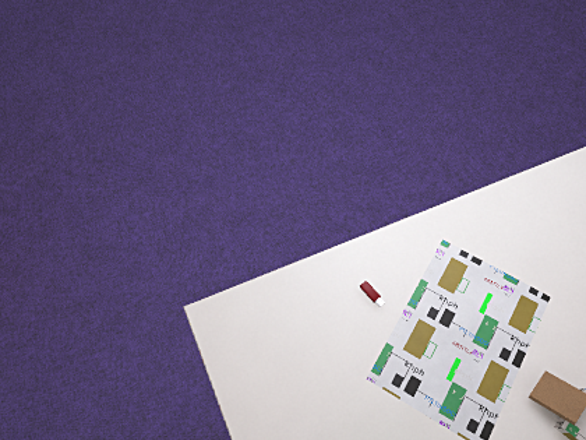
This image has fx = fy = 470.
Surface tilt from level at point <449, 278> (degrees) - 0 degrees
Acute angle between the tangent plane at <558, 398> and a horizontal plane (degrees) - 21 degrees
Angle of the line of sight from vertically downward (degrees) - 26 degrees
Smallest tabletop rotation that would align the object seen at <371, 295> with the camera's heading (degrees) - 42 degrees
